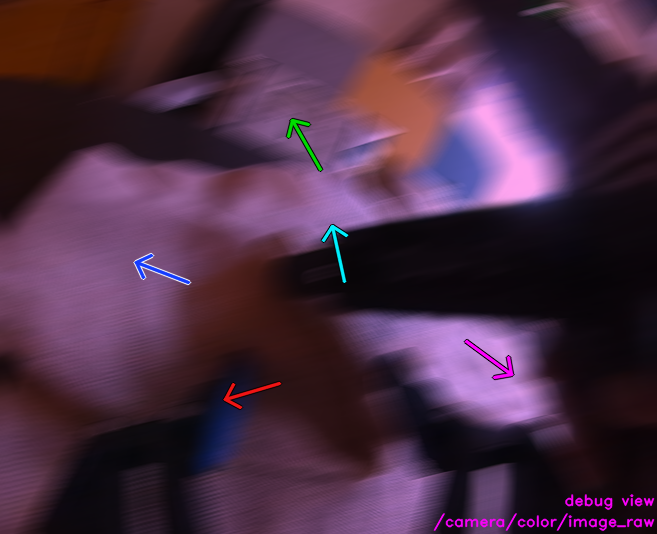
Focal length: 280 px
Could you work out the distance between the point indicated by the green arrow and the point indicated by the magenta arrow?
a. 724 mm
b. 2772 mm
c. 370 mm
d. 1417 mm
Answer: a
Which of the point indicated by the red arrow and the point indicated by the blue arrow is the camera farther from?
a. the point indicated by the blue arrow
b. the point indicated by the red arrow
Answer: a
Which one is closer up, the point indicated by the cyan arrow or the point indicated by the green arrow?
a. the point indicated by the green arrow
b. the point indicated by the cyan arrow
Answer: b
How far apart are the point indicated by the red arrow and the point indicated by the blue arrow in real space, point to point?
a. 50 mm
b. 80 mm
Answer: b
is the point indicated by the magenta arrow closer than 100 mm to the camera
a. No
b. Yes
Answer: a
